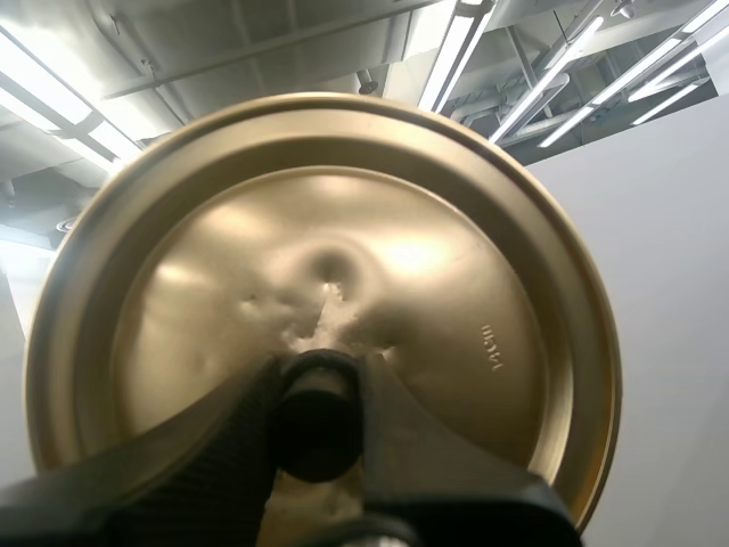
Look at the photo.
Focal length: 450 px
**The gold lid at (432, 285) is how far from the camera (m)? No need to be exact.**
0.14m

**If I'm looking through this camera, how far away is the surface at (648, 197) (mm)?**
576mm

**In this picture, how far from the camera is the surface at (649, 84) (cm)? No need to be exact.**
480cm

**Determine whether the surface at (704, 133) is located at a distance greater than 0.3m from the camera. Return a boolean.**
True

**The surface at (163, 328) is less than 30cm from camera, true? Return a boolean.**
True

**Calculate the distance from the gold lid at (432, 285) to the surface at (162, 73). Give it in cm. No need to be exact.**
236cm

